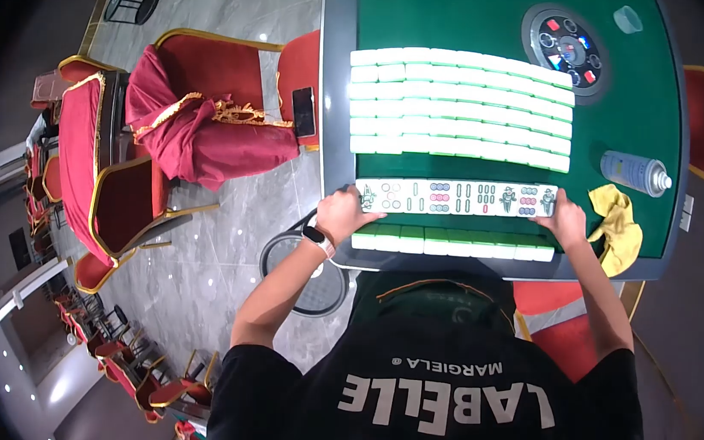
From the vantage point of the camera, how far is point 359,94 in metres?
0.39

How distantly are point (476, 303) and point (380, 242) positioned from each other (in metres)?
0.19

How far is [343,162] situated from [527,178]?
1.134 ft

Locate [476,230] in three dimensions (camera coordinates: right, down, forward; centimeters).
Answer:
(24.0, 1.8, 46.9)

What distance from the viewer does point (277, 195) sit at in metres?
1.42

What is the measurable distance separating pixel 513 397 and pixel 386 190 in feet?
1.22

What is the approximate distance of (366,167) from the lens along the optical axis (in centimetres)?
48.8

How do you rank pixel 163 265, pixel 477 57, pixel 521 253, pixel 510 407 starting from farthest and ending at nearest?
1. pixel 163 265
2. pixel 521 253
3. pixel 477 57
4. pixel 510 407

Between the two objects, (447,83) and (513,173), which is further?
(513,173)

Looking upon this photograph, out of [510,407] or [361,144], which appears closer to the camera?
[510,407]

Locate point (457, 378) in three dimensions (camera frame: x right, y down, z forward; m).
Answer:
(0.106, 0.161, 0.218)

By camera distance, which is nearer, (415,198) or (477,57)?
(477,57)

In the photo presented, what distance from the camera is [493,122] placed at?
35.3 cm

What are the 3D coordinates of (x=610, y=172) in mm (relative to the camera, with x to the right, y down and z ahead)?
(507, -107, 328)

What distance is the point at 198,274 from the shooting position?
1791 millimetres

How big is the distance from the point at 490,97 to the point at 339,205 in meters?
0.31

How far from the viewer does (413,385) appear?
0.692ft

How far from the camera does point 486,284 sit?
47.6 cm

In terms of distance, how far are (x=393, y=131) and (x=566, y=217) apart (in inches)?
13.25

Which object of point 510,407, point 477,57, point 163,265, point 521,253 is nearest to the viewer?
point 510,407

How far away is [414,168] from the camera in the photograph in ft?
1.51

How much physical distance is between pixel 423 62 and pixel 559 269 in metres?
0.50

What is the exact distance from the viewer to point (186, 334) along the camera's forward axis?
7.209 ft
